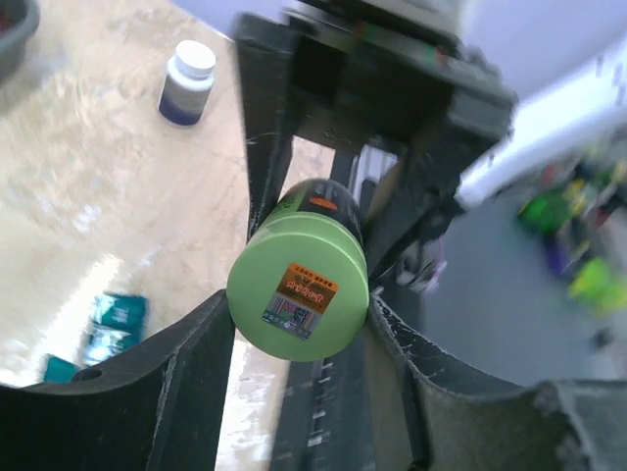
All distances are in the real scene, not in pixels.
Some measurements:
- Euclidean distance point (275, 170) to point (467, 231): 0.532 m.
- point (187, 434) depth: 0.090 m.
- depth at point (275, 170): 0.168 m.
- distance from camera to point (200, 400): 0.099 m.
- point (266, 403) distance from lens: 0.348 m.
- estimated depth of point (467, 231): 0.630 m.
